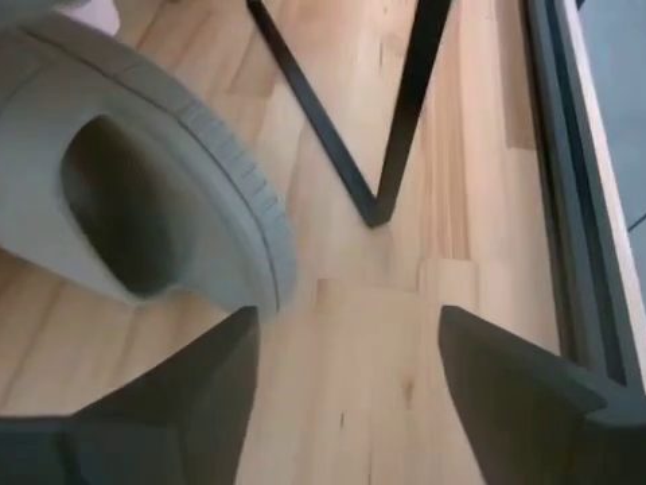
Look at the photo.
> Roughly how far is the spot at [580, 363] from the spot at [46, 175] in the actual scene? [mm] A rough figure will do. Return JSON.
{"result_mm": 206}
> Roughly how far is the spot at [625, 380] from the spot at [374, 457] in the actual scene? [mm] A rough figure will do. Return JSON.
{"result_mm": 104}
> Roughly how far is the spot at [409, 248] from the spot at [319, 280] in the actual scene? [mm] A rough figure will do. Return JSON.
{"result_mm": 49}
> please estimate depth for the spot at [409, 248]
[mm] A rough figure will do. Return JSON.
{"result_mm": 220}
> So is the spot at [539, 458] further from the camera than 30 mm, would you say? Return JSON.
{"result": true}
